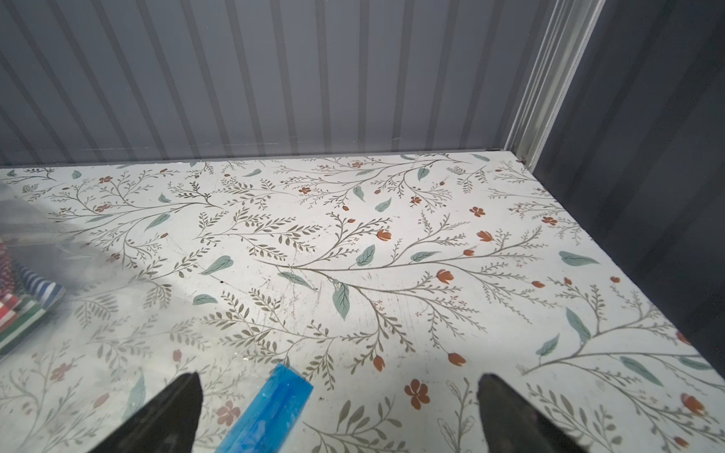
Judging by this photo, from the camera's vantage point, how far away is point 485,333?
23.0 centimetres

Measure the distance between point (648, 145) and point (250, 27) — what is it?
0.468m

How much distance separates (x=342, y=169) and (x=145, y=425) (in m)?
0.358

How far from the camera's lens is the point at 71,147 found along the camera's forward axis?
0.438m

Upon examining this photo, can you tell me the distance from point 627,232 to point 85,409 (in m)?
0.511

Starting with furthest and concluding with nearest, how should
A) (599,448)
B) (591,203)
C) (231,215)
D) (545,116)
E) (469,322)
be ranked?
(545,116) > (591,203) > (231,215) > (469,322) > (599,448)

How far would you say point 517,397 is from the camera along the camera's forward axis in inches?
3.10

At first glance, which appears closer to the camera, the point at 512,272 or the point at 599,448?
the point at 599,448

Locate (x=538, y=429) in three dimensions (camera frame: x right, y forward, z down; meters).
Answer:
(0.041, 0.070, 0.045)

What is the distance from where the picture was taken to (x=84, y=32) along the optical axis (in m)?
0.349

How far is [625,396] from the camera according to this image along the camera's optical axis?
0.663 feet

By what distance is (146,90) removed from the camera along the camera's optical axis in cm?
39.5

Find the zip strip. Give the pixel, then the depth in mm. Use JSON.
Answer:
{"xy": [265, 423], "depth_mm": 175}

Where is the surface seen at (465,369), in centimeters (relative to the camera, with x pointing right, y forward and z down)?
(7.3, 20.8, 9.6)

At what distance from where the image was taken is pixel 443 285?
26.2 centimetres

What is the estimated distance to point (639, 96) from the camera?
0.319m

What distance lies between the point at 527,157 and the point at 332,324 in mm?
401

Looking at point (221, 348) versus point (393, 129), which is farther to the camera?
point (393, 129)
